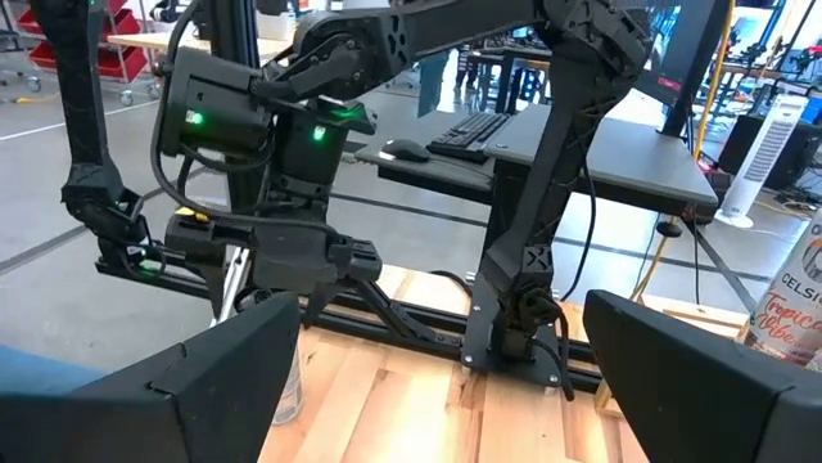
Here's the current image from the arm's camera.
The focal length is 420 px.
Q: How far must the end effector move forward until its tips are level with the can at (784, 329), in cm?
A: About 15.1 centimetres.
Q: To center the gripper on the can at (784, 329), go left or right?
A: Right.
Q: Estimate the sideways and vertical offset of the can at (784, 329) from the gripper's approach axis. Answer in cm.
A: 25.4 centimetres right; 10.9 centimetres down.
